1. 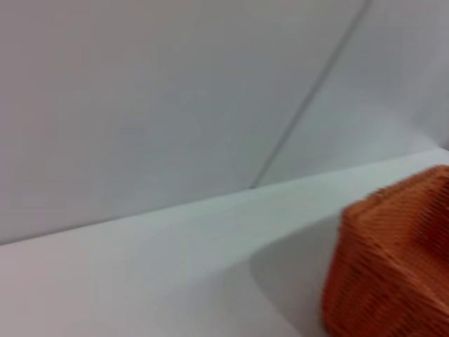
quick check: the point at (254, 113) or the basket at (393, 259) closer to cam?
basket at (393, 259)
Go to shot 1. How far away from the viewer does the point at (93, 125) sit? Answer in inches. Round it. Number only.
11
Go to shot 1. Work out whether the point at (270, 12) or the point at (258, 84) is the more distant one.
point at (258, 84)
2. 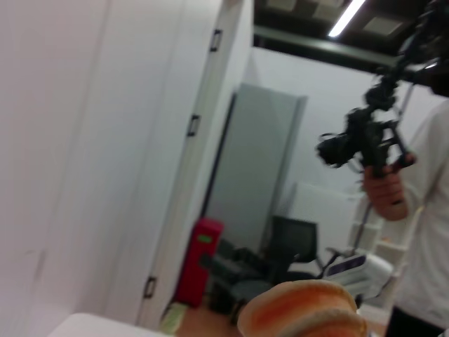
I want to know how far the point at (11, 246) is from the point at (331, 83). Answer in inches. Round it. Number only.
113
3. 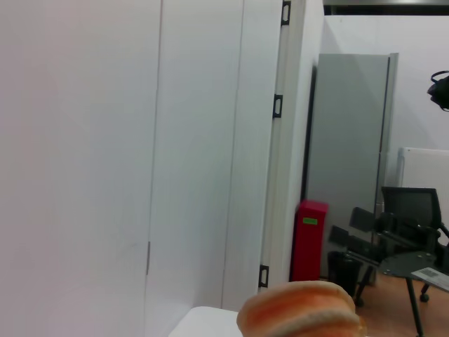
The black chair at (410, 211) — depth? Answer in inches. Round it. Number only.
92
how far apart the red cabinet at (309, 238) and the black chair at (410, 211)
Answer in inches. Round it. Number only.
22
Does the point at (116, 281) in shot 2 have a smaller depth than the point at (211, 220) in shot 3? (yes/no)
No
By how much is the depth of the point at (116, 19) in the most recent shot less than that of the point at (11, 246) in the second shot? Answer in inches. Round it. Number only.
3
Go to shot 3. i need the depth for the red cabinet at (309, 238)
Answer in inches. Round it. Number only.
94
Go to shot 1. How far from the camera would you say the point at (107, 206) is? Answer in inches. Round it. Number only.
13
